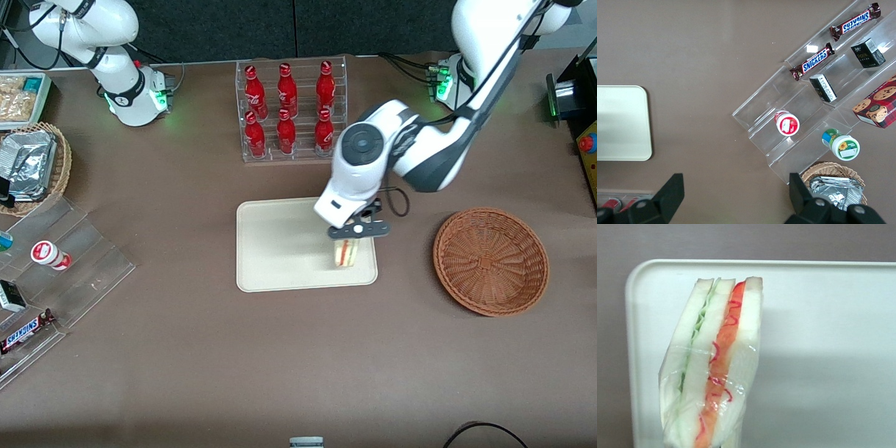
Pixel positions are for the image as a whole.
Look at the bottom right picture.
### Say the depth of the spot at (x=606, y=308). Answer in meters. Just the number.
0.299

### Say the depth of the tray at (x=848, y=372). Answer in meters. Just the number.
0.325

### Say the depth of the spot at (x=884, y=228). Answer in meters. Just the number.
0.309

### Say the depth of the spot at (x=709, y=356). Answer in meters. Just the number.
0.164

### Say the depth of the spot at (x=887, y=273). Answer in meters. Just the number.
0.315

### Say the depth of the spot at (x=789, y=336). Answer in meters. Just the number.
0.314

